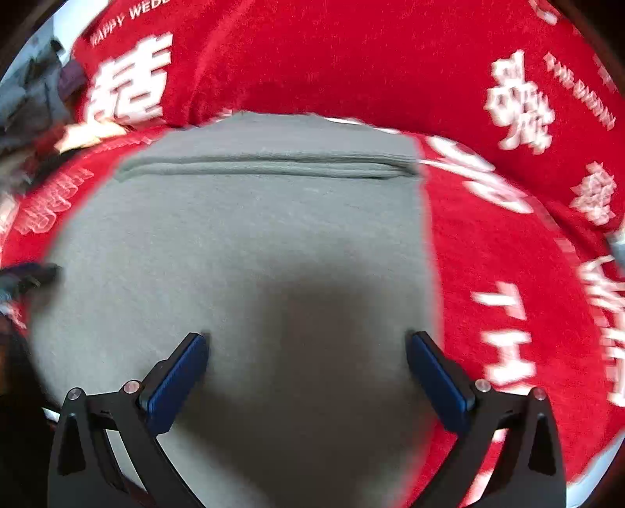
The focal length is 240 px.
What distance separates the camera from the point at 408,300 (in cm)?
12.6

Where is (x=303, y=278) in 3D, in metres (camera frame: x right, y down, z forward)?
(-0.003, 0.007, 0.134)

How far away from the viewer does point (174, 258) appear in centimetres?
14.1

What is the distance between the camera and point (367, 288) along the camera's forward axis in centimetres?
13.2

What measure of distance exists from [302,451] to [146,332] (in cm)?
10.3

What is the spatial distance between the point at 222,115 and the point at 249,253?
382mm

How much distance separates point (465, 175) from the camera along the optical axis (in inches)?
9.65

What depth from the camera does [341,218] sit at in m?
0.166

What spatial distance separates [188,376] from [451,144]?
42.6cm

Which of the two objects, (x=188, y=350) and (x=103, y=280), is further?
(x=103, y=280)

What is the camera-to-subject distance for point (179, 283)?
13.0 cm

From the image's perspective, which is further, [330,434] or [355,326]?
[355,326]

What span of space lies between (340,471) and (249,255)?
126 mm

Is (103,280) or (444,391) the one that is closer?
(444,391)

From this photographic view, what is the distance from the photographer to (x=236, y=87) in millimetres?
324

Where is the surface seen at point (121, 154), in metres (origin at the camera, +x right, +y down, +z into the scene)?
(-0.358, -0.214, 0.323)

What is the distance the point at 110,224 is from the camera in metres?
0.164

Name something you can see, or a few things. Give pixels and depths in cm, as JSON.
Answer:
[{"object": "red cloth", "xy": [508, 254], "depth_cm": 15.4}]
